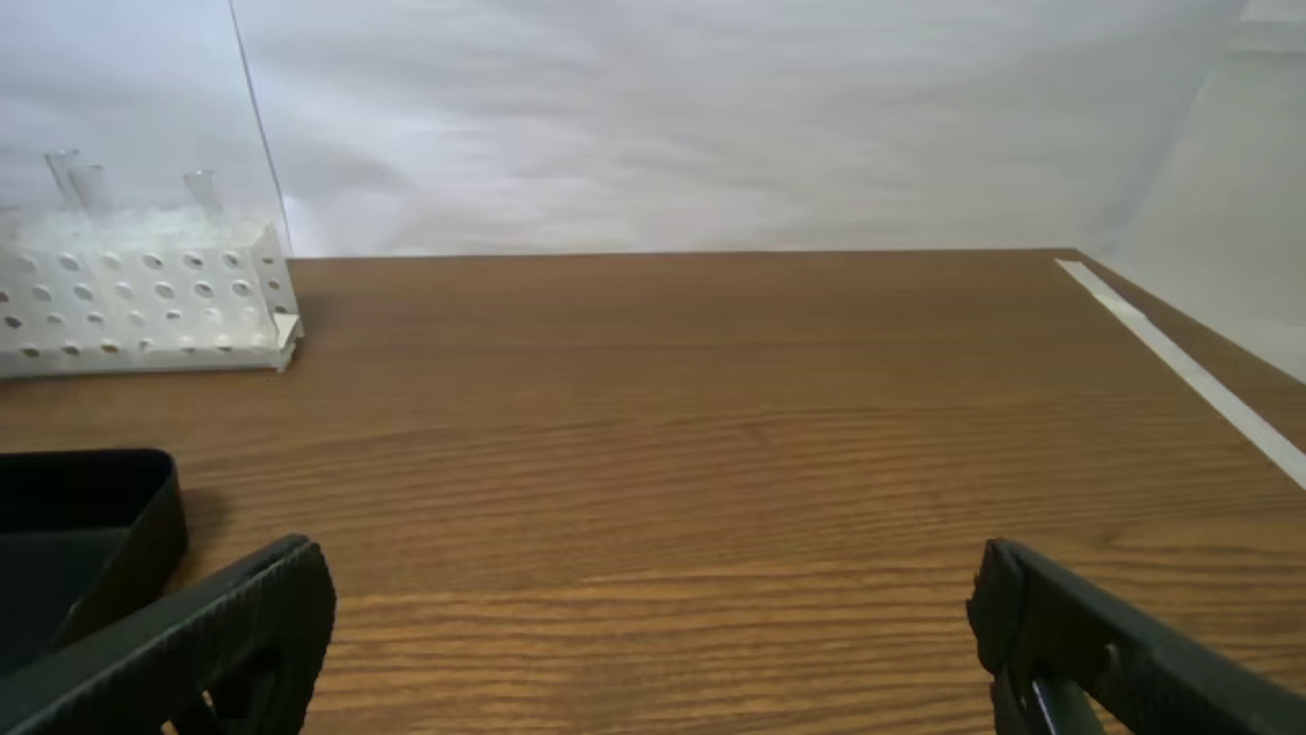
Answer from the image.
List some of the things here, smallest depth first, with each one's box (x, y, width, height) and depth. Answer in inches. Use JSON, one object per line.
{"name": "black plastic tray", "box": [0, 449, 188, 229], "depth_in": 12.4}
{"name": "clear test tube", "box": [45, 149, 39, 61], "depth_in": 15.0}
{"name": "clear test tube", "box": [69, 165, 43, 60], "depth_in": 15.3}
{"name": "white test tube rack", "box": [0, 163, 302, 215], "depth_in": 15.4}

